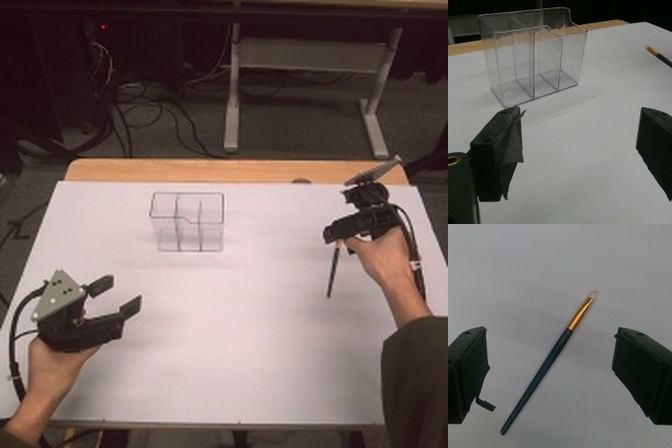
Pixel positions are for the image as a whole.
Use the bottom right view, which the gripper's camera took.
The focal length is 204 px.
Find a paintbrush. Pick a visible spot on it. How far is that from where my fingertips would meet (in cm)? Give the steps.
Where the fingertips would meet: pixel (550, 347), depth ≈ 11.2 cm
Paintbrush: pixel (549, 361), depth ≈ 18.2 cm
Ahead = object depth - fingertip depth = 18.2 - 11.2 = 7.0 cm
Right of the fingertips ≈ 0.5 cm
Down from the fingertips ≈ 1.7 cm
Distance = sqrt(ahead^2 + right^2 + down^2) = sqrt(7.0^2 + 0.5^2 + 1.7^2) = 7.2 cm
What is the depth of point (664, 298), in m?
0.187
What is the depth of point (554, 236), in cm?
20.2
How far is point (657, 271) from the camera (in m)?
0.191
